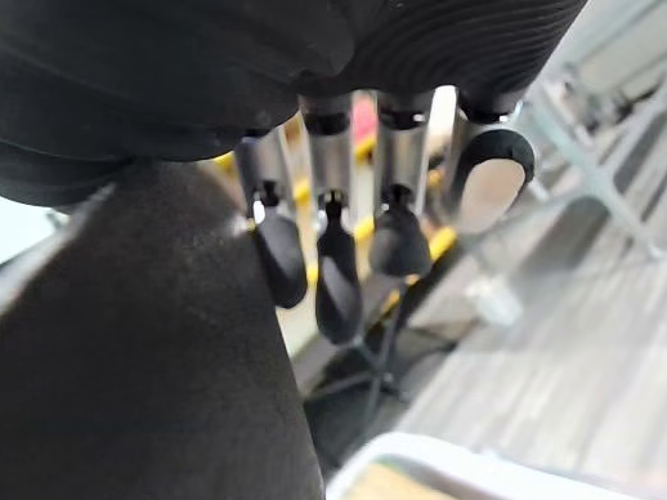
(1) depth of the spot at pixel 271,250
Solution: About 4 in.
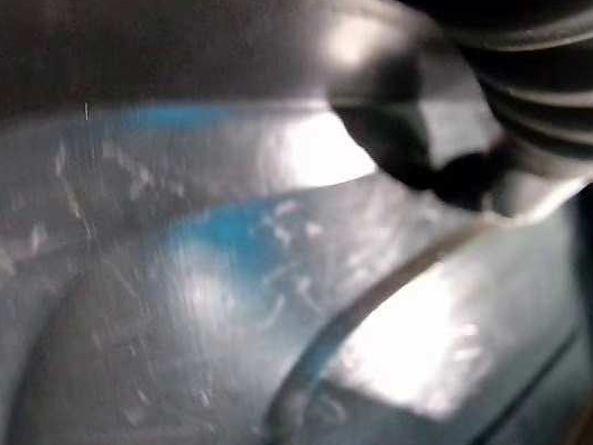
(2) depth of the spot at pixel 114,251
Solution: About 3 in.
